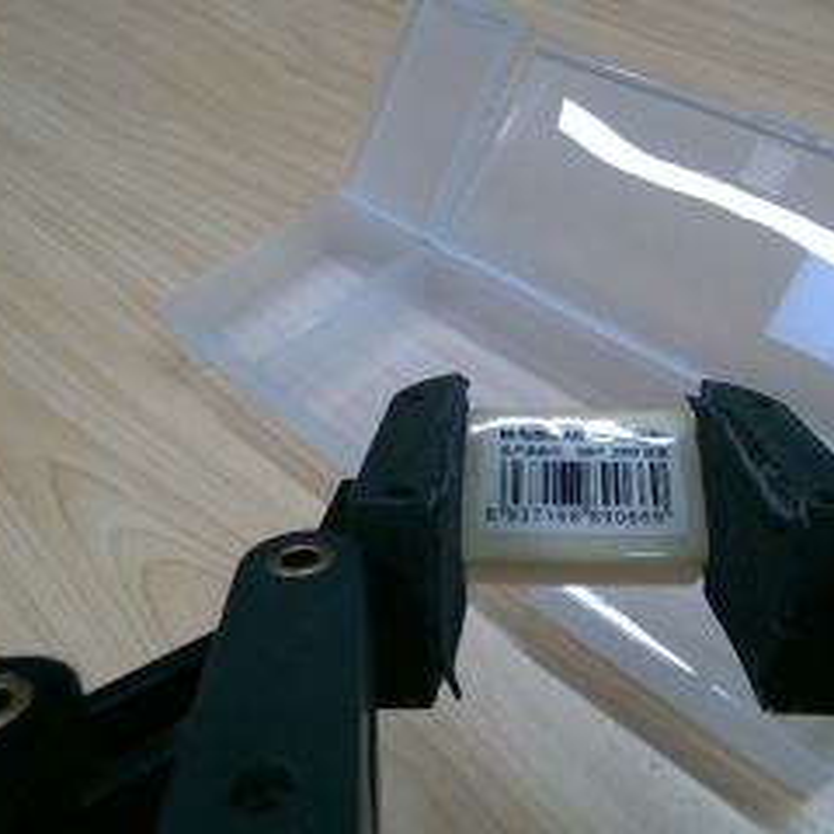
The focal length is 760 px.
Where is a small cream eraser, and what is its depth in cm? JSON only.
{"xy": [585, 502], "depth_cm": 9.5}
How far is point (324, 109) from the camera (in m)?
0.334
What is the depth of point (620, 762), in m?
0.159
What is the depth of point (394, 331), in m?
0.242
